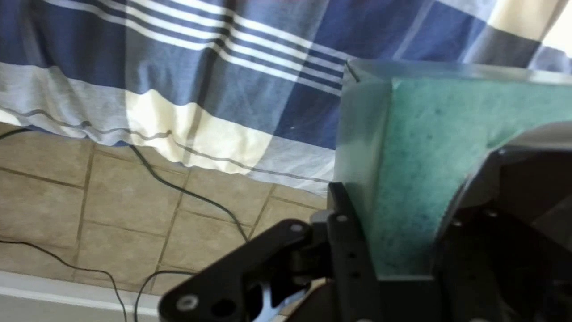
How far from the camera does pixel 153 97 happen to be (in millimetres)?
291

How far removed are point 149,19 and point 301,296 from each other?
9.08 inches

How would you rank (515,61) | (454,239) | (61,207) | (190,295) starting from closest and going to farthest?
(190,295) < (454,239) < (515,61) < (61,207)

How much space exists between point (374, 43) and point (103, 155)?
1.021m

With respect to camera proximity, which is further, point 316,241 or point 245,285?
point 316,241

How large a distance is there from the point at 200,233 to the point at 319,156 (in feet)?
3.445

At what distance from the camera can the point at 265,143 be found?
33.3 centimetres

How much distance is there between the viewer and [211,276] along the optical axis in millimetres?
94

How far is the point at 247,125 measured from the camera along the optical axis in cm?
31.8

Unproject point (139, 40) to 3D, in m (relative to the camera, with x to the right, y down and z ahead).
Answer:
(-0.117, -0.096, 0.257)

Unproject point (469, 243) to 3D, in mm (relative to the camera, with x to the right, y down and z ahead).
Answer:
(60, 26, 108)

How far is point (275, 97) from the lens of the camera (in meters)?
0.299

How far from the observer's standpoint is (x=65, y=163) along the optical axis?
1.043 metres

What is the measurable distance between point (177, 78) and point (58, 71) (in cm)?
9.5

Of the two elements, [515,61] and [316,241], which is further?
[515,61]

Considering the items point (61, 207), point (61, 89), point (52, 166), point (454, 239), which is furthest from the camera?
point (61, 207)

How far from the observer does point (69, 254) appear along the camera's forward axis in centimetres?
125.8

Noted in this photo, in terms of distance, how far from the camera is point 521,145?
0.095 meters

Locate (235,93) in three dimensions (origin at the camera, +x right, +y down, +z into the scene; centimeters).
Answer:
(-4.8, -6.3, 29.5)

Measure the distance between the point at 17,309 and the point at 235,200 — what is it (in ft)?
3.007

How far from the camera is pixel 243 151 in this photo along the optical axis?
34.3 centimetres

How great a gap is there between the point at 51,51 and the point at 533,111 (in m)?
0.313

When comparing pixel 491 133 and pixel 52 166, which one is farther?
pixel 52 166
